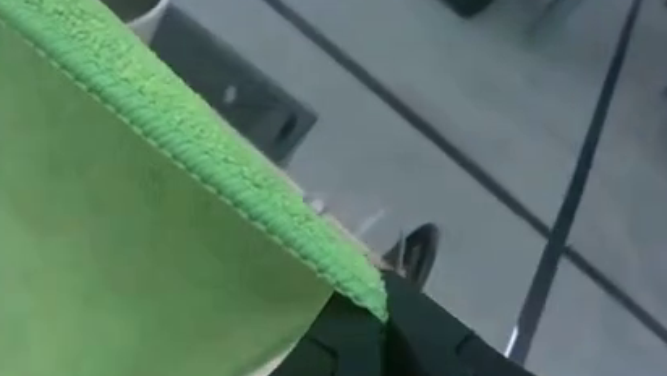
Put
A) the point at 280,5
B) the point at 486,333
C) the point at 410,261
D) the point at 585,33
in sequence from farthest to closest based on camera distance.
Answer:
the point at 585,33
the point at 280,5
the point at 486,333
the point at 410,261

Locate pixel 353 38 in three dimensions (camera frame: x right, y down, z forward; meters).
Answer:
(0.084, -0.639, 2.258)

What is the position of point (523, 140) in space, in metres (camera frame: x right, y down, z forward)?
(0.859, -0.216, 2.405)

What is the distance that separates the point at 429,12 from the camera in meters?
2.648

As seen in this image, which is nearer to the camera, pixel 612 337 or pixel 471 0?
pixel 612 337

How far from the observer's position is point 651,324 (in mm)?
2098

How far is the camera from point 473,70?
2534mm

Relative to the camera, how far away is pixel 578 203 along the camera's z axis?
2327 mm

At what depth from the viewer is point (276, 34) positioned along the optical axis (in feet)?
6.733

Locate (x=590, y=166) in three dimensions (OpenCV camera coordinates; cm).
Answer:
(122.4, -10.4, 253.8)

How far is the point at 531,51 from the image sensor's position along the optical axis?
9.560 ft

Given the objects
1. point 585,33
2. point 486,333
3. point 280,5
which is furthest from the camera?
point 585,33

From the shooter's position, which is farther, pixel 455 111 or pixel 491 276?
pixel 455 111

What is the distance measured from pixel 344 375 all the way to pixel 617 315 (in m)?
2.294

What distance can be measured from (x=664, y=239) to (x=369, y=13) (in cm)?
172.9

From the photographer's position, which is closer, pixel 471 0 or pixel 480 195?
pixel 480 195

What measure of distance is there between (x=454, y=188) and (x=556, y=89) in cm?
117.6

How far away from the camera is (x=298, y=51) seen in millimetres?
2056

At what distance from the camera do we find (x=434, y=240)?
0.500 m

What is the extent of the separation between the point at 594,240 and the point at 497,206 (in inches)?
20.06

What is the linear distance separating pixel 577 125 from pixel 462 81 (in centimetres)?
71.2

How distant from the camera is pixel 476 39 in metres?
2.710

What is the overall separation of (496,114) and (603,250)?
74.0 cm
